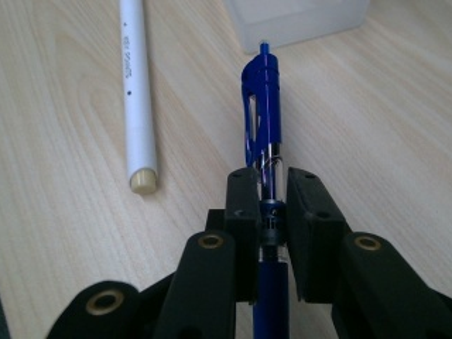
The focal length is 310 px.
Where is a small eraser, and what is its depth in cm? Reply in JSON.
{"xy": [143, 180], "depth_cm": 13.0}
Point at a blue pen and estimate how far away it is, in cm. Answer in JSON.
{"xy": [259, 74], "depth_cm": 10.6}
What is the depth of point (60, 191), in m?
0.140
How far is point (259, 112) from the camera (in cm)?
9.9
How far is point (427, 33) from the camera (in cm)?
16.8
